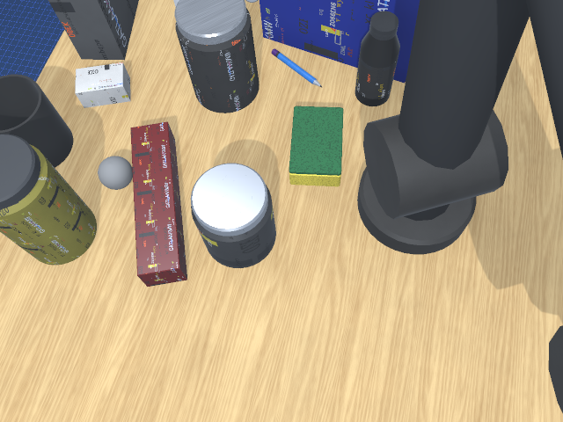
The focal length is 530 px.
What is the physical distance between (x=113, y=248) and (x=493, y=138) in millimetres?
416

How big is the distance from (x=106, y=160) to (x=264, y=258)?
21.6 cm

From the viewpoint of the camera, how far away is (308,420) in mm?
514

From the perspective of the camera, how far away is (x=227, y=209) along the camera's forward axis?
0.502 m

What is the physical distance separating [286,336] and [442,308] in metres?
0.167

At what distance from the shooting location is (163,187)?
58.8cm

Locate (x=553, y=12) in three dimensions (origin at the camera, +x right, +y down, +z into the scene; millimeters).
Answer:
(126, -91, 244)

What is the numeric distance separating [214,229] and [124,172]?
174 millimetres

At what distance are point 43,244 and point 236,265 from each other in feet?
0.651

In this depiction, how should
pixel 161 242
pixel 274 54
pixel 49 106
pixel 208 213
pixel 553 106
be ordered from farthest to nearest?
pixel 274 54, pixel 49 106, pixel 161 242, pixel 208 213, pixel 553 106

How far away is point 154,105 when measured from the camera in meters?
0.686

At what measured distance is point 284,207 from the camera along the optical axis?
615 mm

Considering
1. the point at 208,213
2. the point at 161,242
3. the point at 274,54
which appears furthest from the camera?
the point at 274,54

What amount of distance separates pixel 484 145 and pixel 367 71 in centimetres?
19.7

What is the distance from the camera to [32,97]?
0.637m

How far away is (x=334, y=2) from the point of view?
61.7 cm

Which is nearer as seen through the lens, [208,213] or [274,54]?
[208,213]

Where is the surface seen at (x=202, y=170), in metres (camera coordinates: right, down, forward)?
(-0.096, -0.050, 0.641)

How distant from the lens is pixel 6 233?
512 mm

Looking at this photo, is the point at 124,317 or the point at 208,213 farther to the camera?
the point at 124,317

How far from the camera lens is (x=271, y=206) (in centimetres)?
52.4

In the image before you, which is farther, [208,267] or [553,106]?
[208,267]

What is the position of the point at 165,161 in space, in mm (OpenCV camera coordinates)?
(-132, -57, 602)
